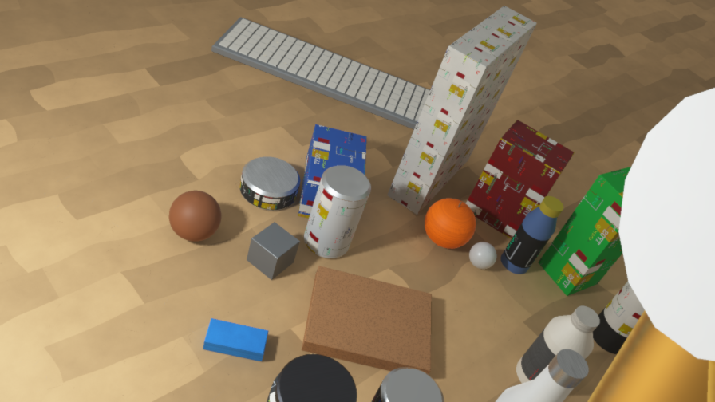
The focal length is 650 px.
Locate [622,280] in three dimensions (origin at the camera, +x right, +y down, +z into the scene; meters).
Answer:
(0.421, 0.126, 1.030)

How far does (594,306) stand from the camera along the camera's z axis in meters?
0.971

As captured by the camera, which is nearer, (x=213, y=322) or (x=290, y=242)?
(x=213, y=322)

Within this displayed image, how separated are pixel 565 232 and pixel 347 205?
343 mm

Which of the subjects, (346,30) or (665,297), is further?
(346,30)

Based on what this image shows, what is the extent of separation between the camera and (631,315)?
0.863 metres

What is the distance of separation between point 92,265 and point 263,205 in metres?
0.242

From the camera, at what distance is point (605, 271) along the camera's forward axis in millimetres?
980

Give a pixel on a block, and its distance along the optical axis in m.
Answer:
(235, 340), 0.750 m

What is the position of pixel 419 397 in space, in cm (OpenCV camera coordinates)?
(6.1, 19.3, 63.8)

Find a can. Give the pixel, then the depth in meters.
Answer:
[269, 183], 0.924 meters

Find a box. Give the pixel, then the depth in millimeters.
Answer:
(369, 321), 815 millimeters

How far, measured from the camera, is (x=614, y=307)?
2.911ft

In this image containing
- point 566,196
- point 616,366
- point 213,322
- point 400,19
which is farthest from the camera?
point 400,19

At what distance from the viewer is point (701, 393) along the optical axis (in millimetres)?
266

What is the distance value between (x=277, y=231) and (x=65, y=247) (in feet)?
0.856

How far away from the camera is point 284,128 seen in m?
1.078

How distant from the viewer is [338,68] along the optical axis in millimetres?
1221

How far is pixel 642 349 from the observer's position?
29.3 cm

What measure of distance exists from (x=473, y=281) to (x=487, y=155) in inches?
12.35
